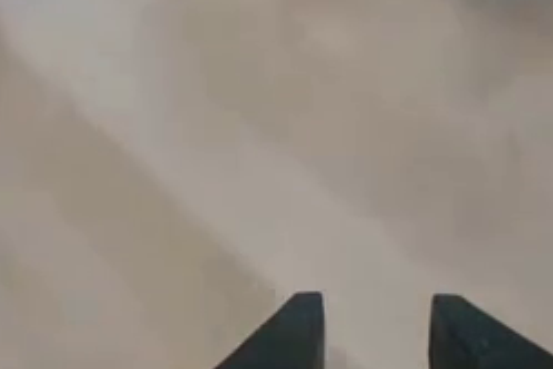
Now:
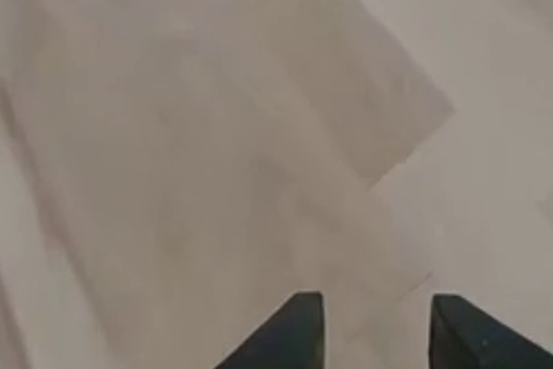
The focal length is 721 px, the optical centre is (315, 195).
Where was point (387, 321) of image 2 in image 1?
out of view
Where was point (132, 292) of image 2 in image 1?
out of view
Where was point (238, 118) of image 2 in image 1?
out of view
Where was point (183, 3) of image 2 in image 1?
[83, 314]
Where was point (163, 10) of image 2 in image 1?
[62, 324]
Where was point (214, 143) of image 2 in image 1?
out of view
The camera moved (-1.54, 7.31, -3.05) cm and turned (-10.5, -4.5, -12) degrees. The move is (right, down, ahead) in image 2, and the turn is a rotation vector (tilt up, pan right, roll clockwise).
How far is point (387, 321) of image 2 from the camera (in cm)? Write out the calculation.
Match in image 1: out of view, so can't triangulate
Depth by eye: about 27.7 cm
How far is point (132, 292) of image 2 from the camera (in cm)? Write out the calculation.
Match in image 1: out of view, so can't triangulate
Depth by eye: about 33.7 cm
